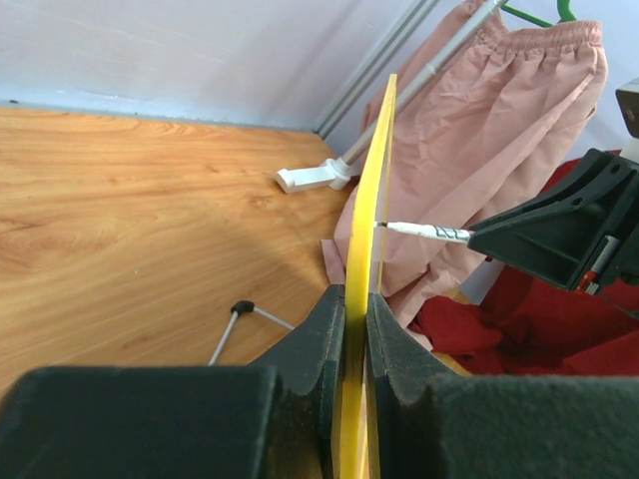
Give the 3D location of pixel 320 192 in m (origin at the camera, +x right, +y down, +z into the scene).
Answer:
(0.004, -0.080, 0.732)

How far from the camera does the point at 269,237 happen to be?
1.778ft

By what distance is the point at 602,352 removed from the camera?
0.54 meters

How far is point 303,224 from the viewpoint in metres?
0.62

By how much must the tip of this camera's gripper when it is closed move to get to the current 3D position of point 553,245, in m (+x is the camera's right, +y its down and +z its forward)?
(0.160, -0.015, 0.154)

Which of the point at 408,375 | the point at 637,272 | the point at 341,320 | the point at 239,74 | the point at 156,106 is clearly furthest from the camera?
the point at 239,74

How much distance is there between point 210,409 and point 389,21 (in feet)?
3.00

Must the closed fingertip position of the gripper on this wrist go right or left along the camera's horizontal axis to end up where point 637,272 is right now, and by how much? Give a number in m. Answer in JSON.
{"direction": "right", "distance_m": 0.224}

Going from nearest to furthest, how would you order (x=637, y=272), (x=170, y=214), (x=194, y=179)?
(x=637, y=272) < (x=170, y=214) < (x=194, y=179)

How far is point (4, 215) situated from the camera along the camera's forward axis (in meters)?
0.34

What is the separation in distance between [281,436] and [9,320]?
318mm

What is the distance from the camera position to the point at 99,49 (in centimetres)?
47.2

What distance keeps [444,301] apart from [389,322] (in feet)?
1.87

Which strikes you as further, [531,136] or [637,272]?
[531,136]

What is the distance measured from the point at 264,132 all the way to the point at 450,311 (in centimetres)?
43.0

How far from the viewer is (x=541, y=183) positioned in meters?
0.49

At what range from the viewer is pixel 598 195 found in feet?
0.91

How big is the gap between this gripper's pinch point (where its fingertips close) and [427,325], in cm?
47.4

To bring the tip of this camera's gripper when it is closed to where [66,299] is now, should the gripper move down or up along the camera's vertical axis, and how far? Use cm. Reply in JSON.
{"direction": "down", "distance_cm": 2.3}

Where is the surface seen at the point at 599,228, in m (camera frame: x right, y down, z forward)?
(0.197, -0.008, 0.285)

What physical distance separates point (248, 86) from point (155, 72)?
174mm

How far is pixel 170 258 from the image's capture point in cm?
41.4

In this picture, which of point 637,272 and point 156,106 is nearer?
point 637,272

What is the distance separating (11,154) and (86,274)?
13.2cm

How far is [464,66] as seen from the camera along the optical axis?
0.62 metres

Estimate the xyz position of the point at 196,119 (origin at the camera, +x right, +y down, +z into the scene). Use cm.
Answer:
(-17.5, -17.2, 63.5)

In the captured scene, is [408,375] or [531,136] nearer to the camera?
[408,375]
